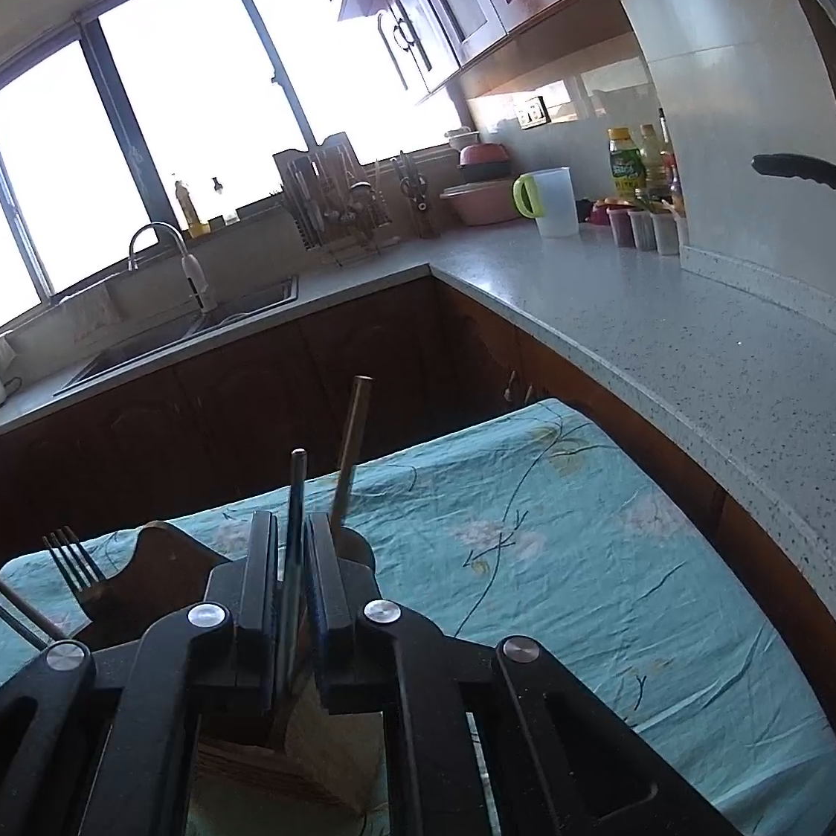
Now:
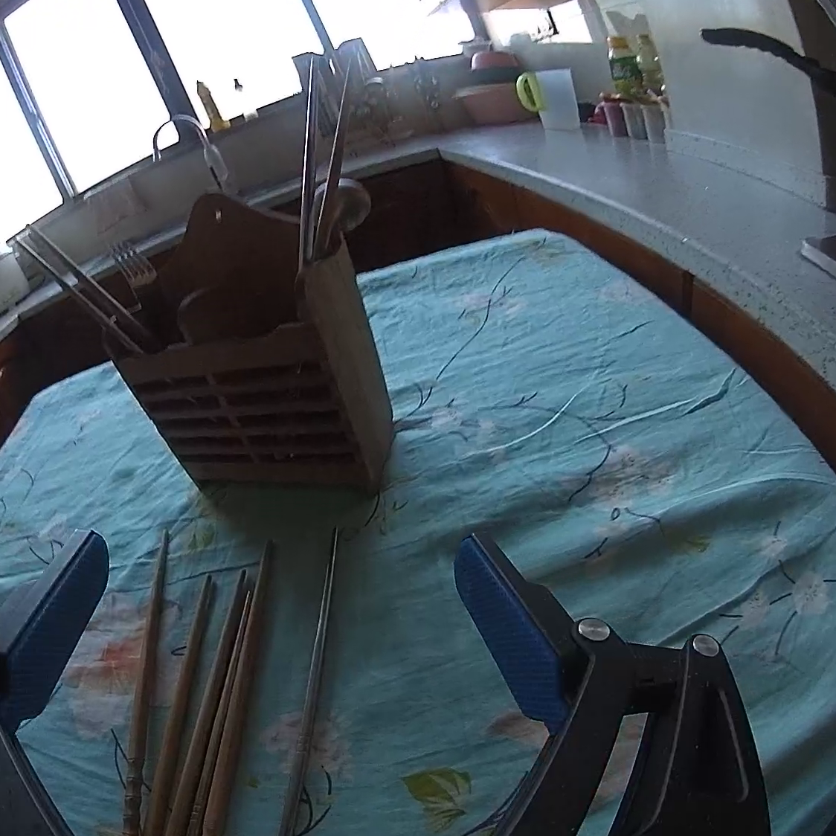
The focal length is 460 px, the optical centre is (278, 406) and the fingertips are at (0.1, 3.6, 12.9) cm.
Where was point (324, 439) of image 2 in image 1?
[306, 789]
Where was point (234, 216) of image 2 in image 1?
[190, 560]
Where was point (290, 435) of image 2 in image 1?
[269, 782]
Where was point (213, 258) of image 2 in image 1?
[168, 585]
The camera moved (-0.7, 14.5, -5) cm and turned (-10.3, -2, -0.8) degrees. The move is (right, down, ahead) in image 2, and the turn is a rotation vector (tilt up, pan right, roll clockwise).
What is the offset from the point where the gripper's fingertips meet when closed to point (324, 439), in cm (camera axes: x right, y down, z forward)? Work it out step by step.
Same point in image 1: (306, 789)
Lens distortion: too large to triangulate
Depth by eye ~ 25.1 cm
Right of the camera = (x - centre x) * depth / focal length = (324 - 278) * 25.1 / 460 = 2.5 cm
Down from the camera = (y - centre y) * depth / focal length = (439 - 406) * 25.1 / 460 = 1.8 cm
Offset = (right, down, depth) - fingertips = (2.5, 1.8, 25.1) - (0.1, 3.6, 12.9) = (2.4, -1.8, 12.2) cm
Between the fingers? no
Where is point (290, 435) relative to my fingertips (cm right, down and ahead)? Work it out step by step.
Same point in image 1: (269, 782)
Lens distortion: too large to triangulate
Depth by eye ~ 25.9 cm
Right of the camera = (x - centre x) * depth / focal length = (290 - 278) * 25.9 / 460 = 0.7 cm
Down from the camera = (y - centre y) * depth / focal length = (435 - 406) * 25.9 / 460 = 1.6 cm
Offset = (right, down, depth) - fingertips = (0.7, 1.6, 25.9) - (0.1, 3.6, 12.9) = (0.6, -2.0, 13.0) cm
Between the fingers? no
